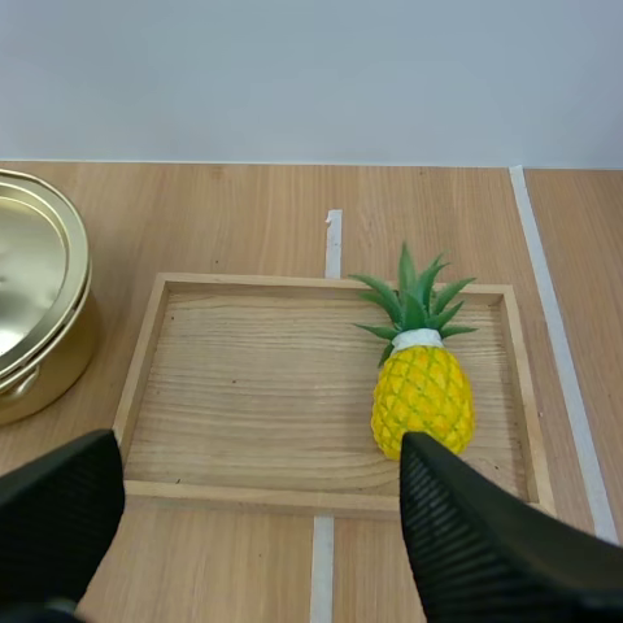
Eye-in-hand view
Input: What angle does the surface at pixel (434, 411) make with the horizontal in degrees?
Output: 13°.
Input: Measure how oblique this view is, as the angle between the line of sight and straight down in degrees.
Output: 33°.
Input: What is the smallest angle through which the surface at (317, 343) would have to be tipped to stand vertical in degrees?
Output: 89°.
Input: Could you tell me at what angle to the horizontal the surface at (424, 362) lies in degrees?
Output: 15°.
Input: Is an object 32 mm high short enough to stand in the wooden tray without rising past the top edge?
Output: No.
